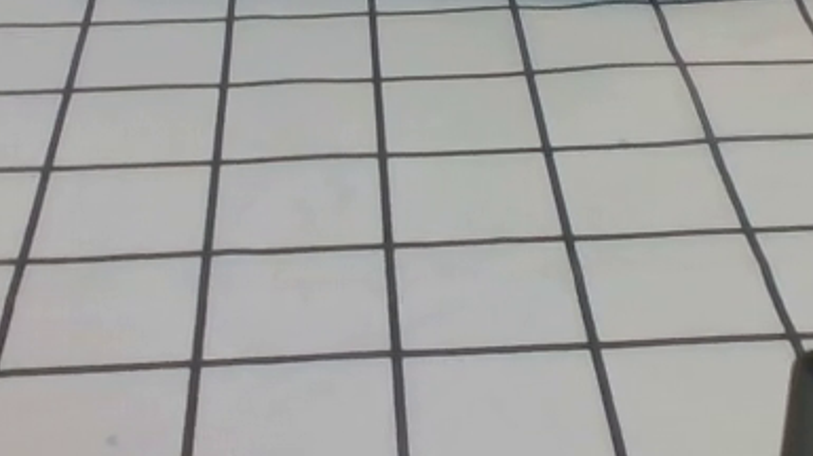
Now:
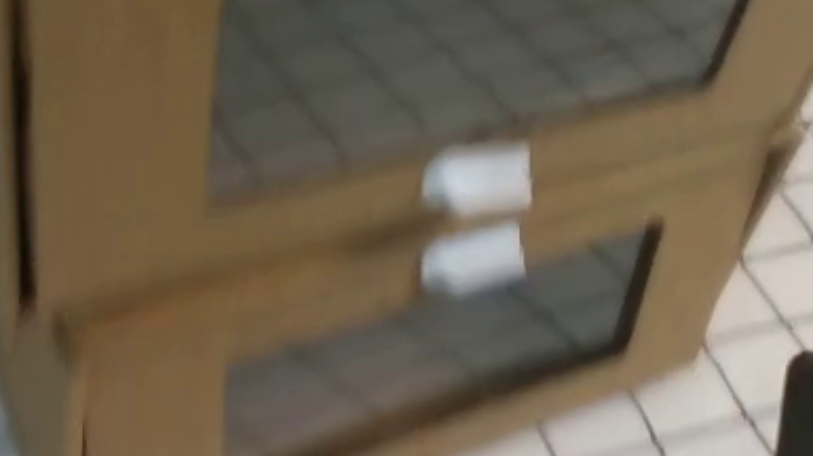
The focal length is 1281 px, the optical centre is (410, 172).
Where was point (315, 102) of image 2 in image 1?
out of view
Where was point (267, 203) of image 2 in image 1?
out of view
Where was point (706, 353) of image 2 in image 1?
out of view
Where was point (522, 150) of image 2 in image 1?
out of view
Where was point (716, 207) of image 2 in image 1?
out of view
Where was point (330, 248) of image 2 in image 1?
out of view
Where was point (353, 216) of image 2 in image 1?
out of view
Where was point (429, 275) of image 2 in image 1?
out of view
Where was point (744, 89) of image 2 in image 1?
out of view
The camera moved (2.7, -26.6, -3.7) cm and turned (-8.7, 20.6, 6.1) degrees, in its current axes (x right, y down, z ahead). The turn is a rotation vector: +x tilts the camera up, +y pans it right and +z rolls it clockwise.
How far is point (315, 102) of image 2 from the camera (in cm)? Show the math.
Same point in image 1: out of view, so can't triangulate
Depth ≈ 35.2 cm
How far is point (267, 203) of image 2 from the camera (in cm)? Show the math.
Same point in image 1: out of view, so can't triangulate
Depth ≈ 35.5 cm
